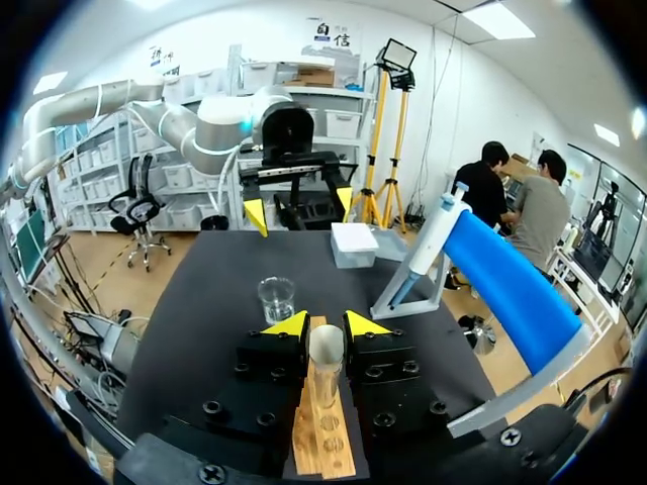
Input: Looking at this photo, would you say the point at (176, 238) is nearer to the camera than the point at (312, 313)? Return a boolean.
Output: False
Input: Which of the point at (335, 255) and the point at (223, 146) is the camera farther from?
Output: The point at (335, 255) is more distant.
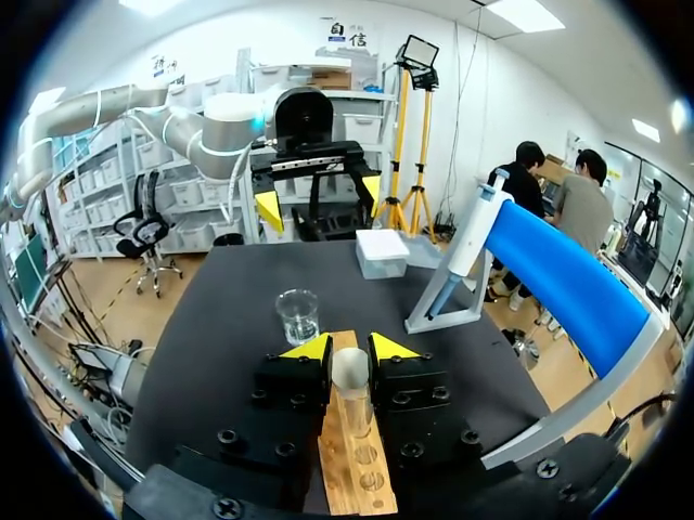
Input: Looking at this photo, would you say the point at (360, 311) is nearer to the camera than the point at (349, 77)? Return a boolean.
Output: True
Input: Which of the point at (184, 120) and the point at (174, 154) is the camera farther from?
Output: The point at (174, 154) is more distant.
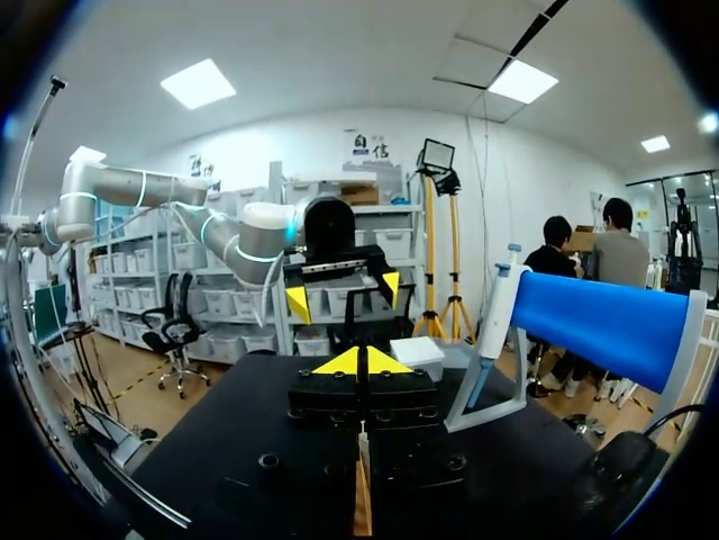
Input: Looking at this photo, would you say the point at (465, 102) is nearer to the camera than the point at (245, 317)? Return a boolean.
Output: False
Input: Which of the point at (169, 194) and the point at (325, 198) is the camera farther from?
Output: The point at (169, 194) is more distant.
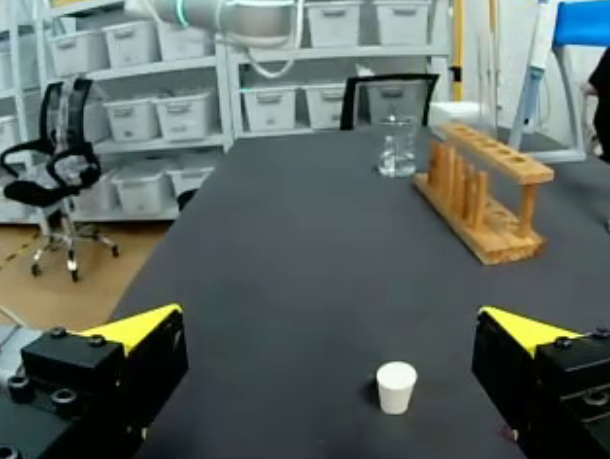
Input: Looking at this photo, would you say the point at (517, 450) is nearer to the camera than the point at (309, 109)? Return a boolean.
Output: True
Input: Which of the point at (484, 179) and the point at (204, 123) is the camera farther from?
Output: The point at (204, 123) is more distant.
